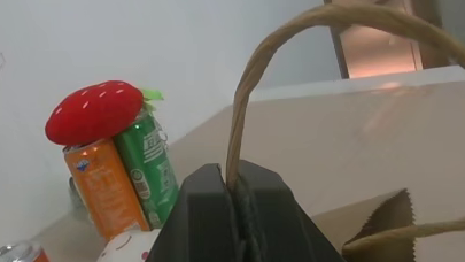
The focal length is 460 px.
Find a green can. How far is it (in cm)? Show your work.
Position in the image: (141, 147)
Edge pixels: (130, 177), (169, 161)
Size in pixels = √((169 − 130)² + (177 − 161)²) = 42 px
True size ≈ 5.1 cm
Distance from the camera = focal length × true size / size in pixels = 460 × 5.1 / 42 = 55.9 cm
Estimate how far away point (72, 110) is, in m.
0.48
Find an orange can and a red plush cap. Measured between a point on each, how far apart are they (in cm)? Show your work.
Orange can: pixel (95, 164), depth ≈ 50.0 cm
Red plush cap: pixel (100, 110), depth ≈ 48.7 cm
Offset across the image ≈ 5.9 cm
Depth offset = 50.0 − 48.7 = 1.3 cm
Distance = √(offset across the image² + depth offset²) = √(5.9² + 1.3²) = 6.0 cm
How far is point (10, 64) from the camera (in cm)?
68.0
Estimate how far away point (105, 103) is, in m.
0.49
